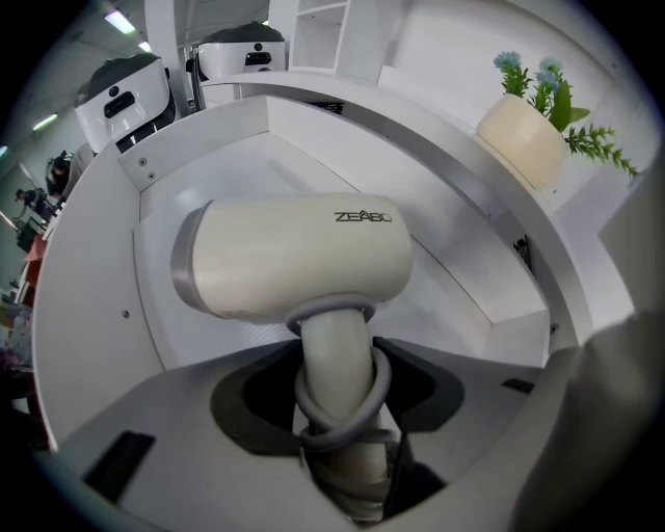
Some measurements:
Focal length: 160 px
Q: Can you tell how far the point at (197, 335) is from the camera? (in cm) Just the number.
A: 9.5
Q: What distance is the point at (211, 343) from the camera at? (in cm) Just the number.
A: 9.3
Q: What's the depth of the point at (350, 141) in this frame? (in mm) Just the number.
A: 167
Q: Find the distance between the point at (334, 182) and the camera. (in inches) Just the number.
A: 7.9
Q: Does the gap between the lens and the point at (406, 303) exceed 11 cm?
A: Yes
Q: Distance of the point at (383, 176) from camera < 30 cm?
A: Yes
